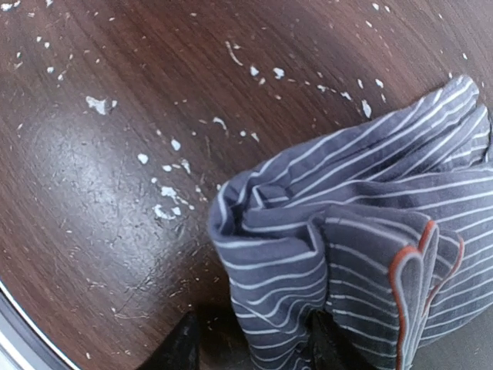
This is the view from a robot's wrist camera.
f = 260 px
side shift to align with the cloth at pixel (410,175)	6.4 centimetres right
Image-frame vertical shift to point the gripper at the cloth at pixel (410,175)	Up
approach-axis distance from the gripper tips to the cloth at pixel (410,175)	2.4 centimetres
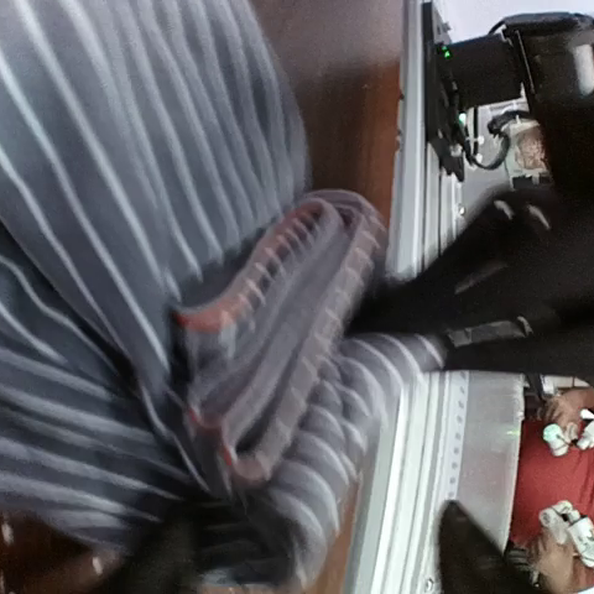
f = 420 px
side shift to align with the striped cloth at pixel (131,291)	3.9 centimetres left
Image-frame vertical shift to point the gripper at the striped cloth	Up
approach-axis distance from the gripper tips to the striped cloth	1.2 centimetres
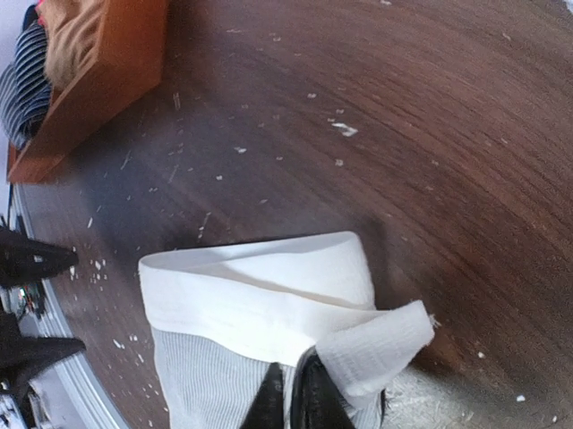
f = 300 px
side shift to align with the brown garment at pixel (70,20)	15.2 centimetres left
Image-frame vertical shift to point the gripper at the brown garment	Up
approach-axis distance from the gripper tips to the brown garment	11.7 centimetres
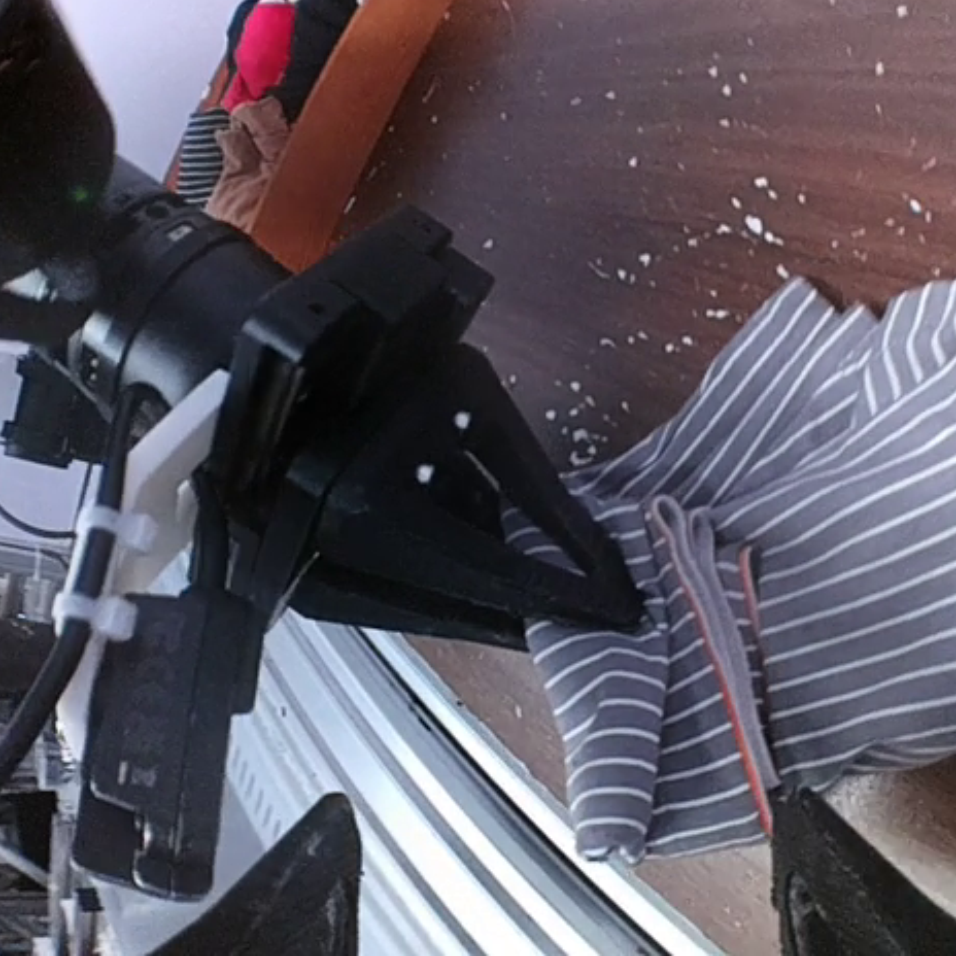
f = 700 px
side shift to align with the cloth at pixel (891,524)	7.2 centimetres right
Image-frame vertical shift to point the gripper at the cloth at pixel (891,524)	Up
approach-axis distance from the gripper tips to the cloth at pixel (891,524)	6.1 centimetres
